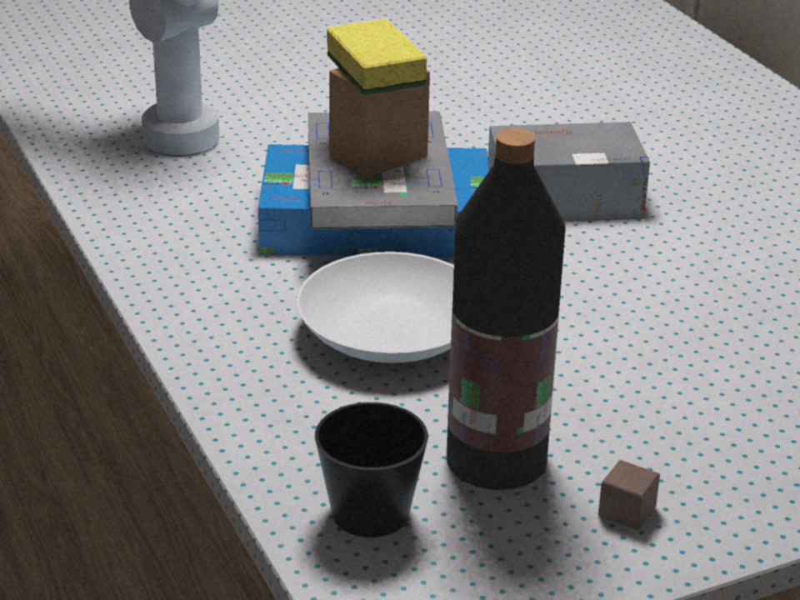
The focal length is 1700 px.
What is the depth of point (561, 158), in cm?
180.8
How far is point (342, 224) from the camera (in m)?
1.701
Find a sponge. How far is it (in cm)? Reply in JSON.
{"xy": [376, 57], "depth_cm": 168.0}
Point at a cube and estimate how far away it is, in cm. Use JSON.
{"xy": [628, 494], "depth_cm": 138.5}
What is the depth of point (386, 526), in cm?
138.0
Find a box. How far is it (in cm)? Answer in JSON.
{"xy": [588, 168], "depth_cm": 180.3}
